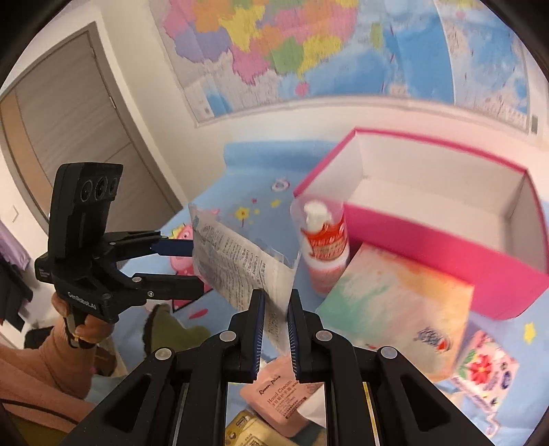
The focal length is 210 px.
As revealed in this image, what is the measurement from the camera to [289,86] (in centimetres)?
33.7

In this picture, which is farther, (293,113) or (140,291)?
(293,113)

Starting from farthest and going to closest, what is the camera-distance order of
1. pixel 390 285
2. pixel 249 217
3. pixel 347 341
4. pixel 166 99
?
1. pixel 166 99
2. pixel 249 217
3. pixel 390 285
4. pixel 347 341

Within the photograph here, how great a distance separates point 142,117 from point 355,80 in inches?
52.50

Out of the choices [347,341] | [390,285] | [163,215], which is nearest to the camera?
[347,341]

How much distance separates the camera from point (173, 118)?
2.421 feet

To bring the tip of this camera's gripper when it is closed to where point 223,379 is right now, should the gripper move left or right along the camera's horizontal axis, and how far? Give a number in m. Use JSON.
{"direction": "left", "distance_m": 0.018}

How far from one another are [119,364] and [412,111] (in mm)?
591

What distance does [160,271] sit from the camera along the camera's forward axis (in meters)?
0.34

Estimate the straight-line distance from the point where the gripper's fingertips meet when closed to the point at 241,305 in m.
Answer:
0.03

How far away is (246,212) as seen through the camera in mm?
385

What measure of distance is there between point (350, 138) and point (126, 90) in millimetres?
1455

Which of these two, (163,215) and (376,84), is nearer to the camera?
(376,84)

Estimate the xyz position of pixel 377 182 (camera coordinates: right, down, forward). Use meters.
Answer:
(0.171, -0.100, 0.320)

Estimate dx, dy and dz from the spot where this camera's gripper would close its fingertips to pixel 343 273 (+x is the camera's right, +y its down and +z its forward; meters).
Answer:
(0.057, -0.009, 0.045)

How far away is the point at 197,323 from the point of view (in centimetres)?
24.3

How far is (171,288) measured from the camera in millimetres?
129

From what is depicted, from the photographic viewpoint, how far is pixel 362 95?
10.39 inches

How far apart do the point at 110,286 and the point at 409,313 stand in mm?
209

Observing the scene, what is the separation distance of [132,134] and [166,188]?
47.1 centimetres

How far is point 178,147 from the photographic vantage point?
0.91 m

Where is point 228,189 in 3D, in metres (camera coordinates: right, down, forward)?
(-0.111, -0.122, 0.479)

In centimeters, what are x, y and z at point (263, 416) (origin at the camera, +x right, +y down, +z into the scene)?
(-1.1, 15.3, 13.7)

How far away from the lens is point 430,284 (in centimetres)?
13.6

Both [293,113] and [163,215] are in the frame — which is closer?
[293,113]

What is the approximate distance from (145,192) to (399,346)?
1.50 meters

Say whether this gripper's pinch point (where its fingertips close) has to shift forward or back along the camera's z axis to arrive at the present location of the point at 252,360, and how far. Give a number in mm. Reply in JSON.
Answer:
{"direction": "back", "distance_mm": 64}
